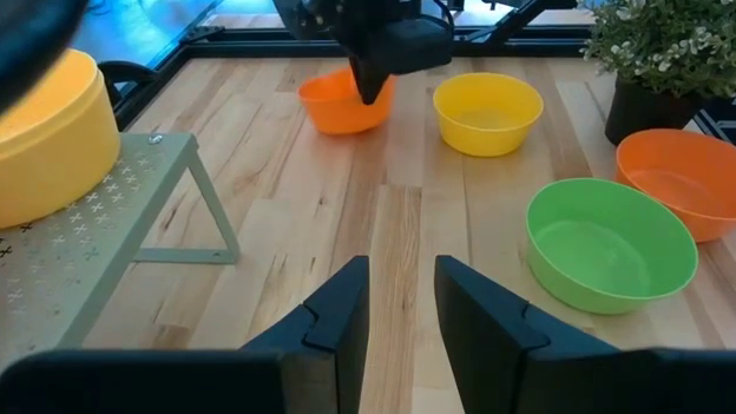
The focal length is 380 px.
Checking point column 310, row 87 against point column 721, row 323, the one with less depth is point column 721, row 323.
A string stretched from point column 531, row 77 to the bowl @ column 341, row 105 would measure 29.4cm.
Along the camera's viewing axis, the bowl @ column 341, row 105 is 44.1cm out.
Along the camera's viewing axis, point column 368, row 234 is 36.4cm out.
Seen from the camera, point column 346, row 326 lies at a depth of 6.6cm.
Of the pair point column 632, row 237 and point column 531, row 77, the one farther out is point column 531, row 77.
